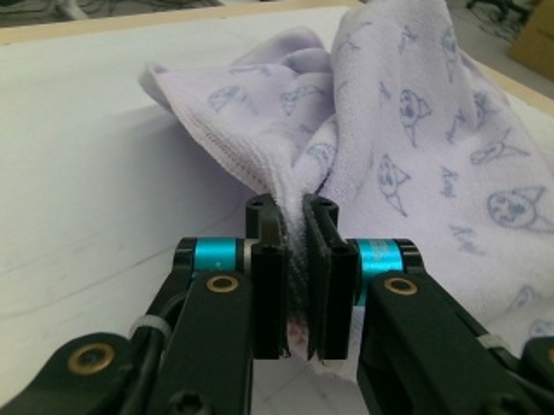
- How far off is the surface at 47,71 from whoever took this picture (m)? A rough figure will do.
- around 0.25 metres
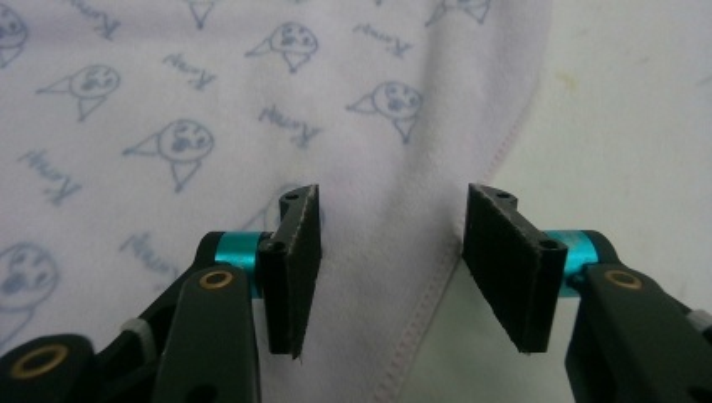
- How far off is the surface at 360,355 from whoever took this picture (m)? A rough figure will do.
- around 0.09 metres
